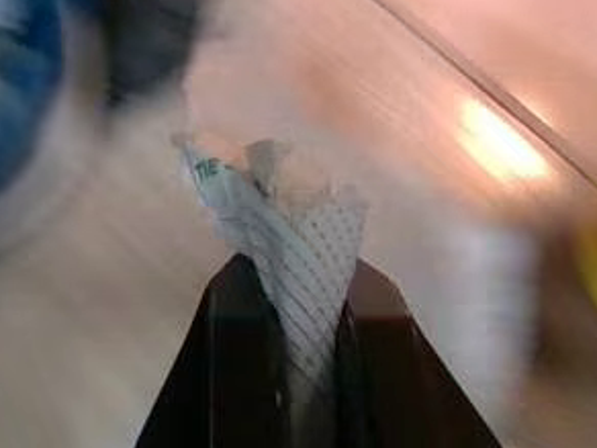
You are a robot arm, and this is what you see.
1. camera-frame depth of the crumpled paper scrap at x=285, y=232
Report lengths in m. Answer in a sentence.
The z-distance from the camera to the crumpled paper scrap at x=285, y=232 is 0.081 metres.
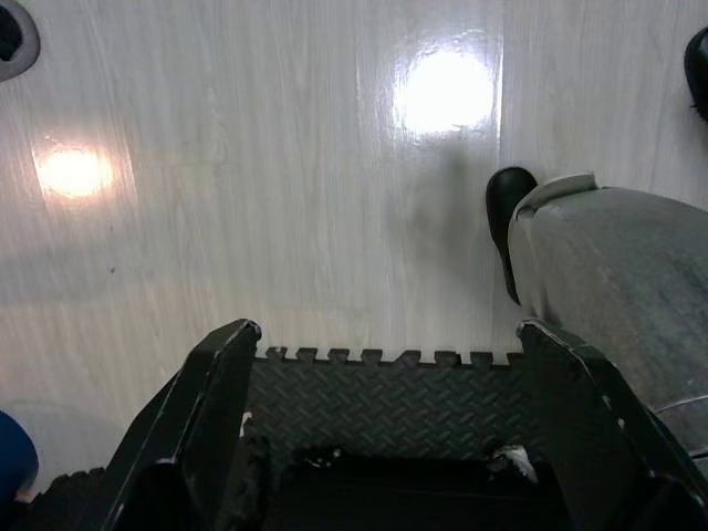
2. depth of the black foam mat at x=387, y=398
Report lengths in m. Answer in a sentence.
The z-distance from the camera to the black foam mat at x=387, y=398 is 0.680 metres.
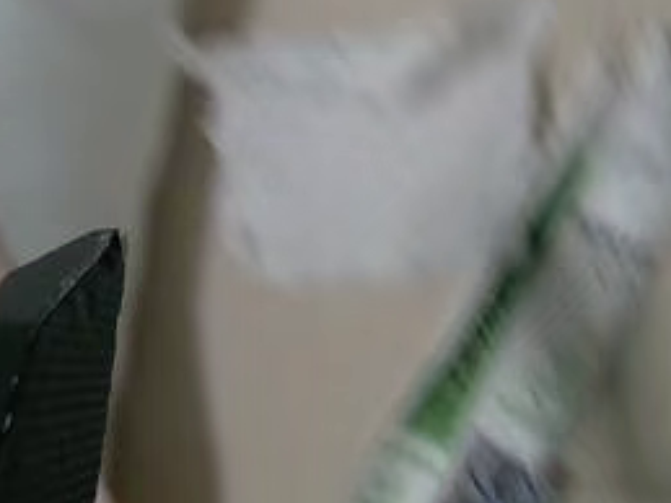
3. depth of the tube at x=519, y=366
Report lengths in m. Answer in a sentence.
The z-distance from the camera to the tube at x=519, y=366 is 0.219 metres.
